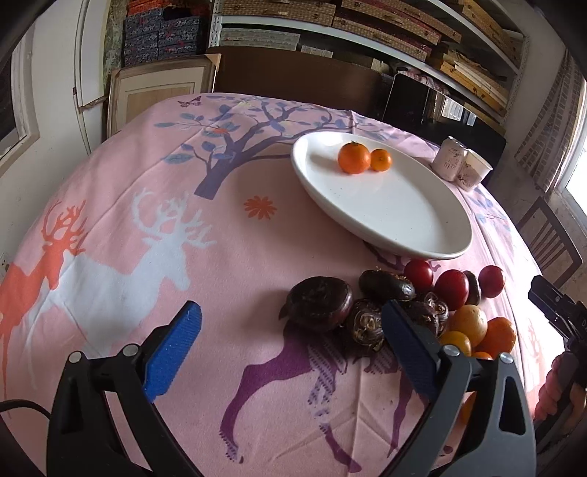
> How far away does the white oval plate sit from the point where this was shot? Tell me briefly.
263 mm, roughly.
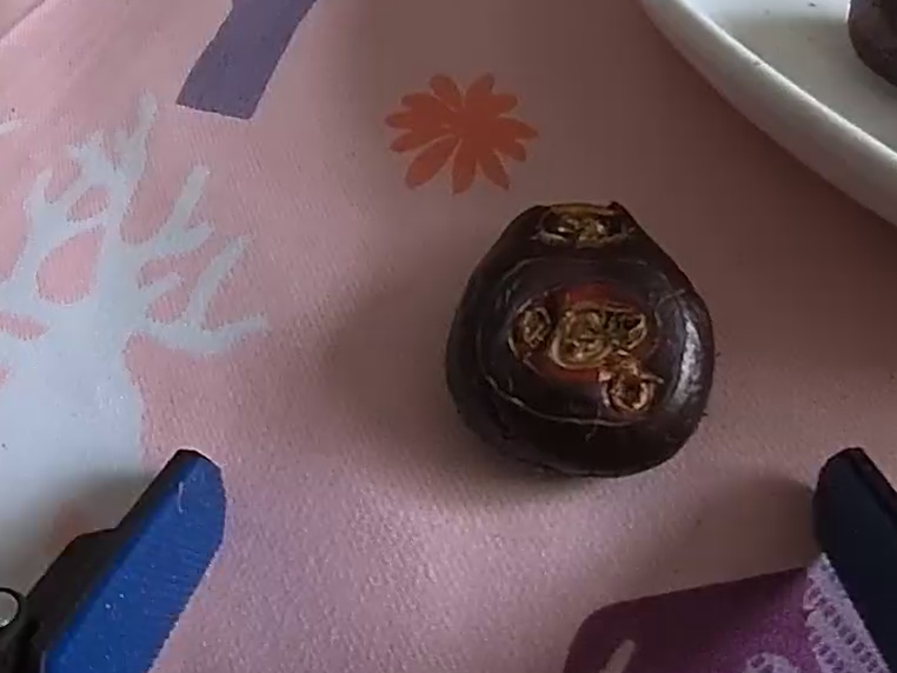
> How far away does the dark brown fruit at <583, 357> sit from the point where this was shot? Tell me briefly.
106 mm, roughly.
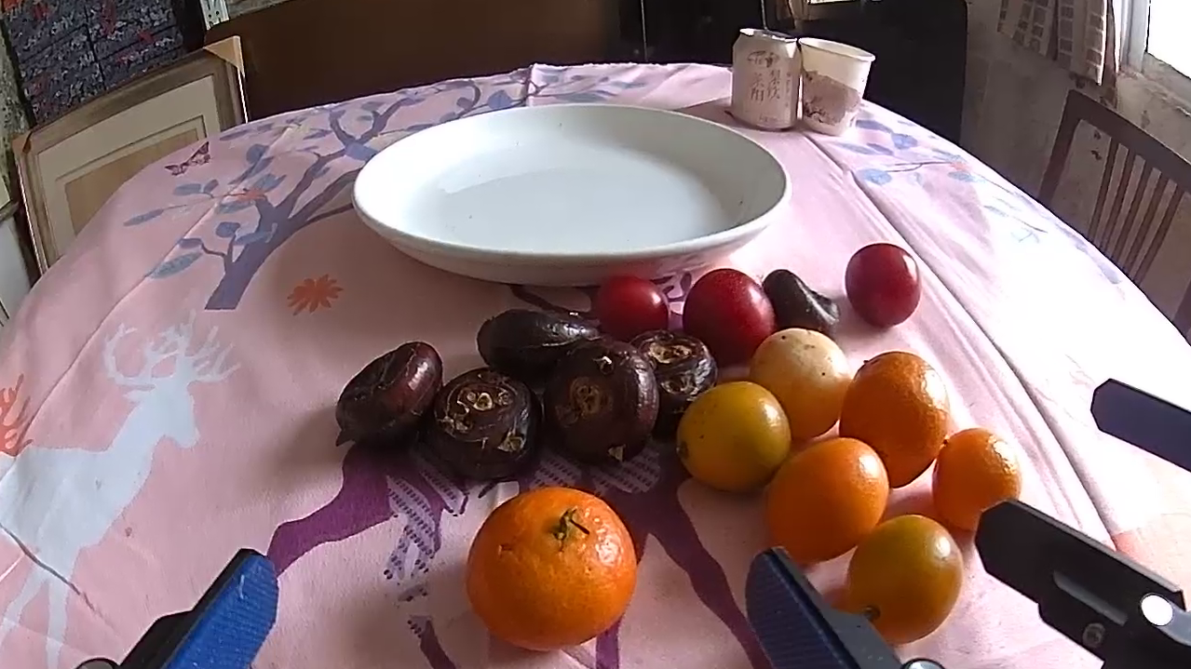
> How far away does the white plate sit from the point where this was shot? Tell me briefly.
344 mm, roughly.
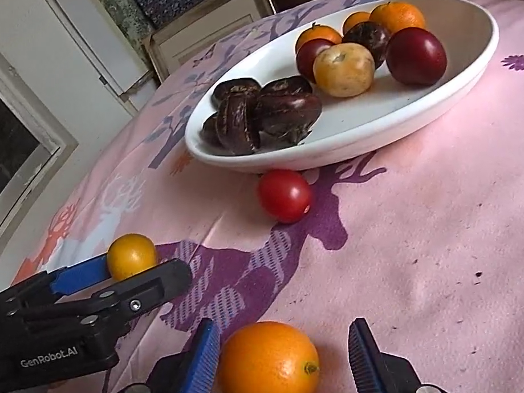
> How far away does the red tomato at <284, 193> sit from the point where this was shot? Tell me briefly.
183 mm, roughly.
